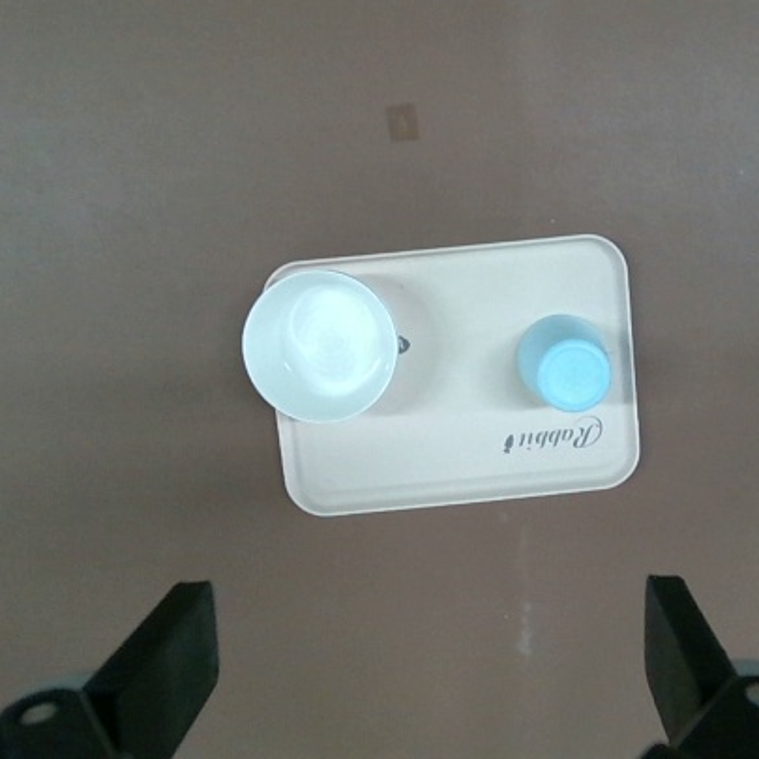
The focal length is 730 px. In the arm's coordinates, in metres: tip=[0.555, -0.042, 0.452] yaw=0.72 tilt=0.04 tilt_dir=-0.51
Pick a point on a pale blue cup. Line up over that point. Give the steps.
Pale blue cup: pixel (563, 366)
Going straight down, the gripper lands at: (462, 325)
Gap right in the image ≈ 0.075 m
Gap up in the image ≈ -0.021 m
Image right, in the arm's axes = (cos(yaw), sin(yaw)) = (cos(0.72), sin(0.72)) = (0.752, 0.659)
Image up, in the arm's axes = (-sin(yaw), cos(yaw)) = (-0.659, 0.752)
Move = gap right × image right + gap up × image up = 0.075 × (0.752, 0.659) + (-0.021) × (-0.659, 0.752) = (0.070, 0.034) m
New position = tip + move = (0.555, -0.042) + (0.070, 0.034) = (0.625, -0.008) m
Distance to move = √(0.070² + 0.034²) = 0.078 m
Lined up to begin with (within 0.02 m)? 0.078 ≥ 0.02, so no
